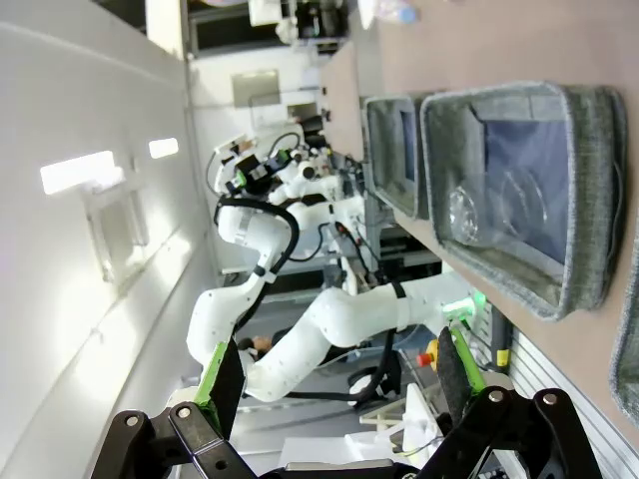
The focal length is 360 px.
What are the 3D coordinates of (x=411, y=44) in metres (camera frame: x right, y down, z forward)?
(0.190, -0.415, 0.661)

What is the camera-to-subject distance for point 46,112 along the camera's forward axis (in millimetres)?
1784

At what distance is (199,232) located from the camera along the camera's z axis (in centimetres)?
514.8

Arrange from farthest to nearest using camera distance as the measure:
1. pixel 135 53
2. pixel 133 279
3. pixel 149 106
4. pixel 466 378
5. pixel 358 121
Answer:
1. pixel 149 106
2. pixel 135 53
3. pixel 133 279
4. pixel 358 121
5. pixel 466 378

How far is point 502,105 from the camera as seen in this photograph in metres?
0.402

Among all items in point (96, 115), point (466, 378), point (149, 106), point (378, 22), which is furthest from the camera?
point (149, 106)

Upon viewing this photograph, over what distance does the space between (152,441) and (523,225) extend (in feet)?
1.492

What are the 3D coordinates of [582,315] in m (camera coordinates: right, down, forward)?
(0.288, 0.076, 0.323)

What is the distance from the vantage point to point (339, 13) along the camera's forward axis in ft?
14.792

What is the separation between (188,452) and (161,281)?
12.442 ft

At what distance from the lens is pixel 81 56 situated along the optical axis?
7.098ft

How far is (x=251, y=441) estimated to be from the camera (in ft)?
10.309

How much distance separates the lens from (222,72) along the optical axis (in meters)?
5.367

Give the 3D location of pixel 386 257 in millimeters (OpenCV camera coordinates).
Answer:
(379, 66, 2037)

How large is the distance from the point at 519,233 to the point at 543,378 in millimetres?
363

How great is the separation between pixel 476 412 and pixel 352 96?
186.7 centimetres

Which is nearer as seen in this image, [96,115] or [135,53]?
[96,115]

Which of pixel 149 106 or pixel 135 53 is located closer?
pixel 135 53

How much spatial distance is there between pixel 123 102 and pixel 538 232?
143.15 inches

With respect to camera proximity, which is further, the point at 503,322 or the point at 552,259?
the point at 503,322

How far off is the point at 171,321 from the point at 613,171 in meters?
3.895

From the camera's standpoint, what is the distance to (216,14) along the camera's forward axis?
16.626 feet

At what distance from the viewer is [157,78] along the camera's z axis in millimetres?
3915
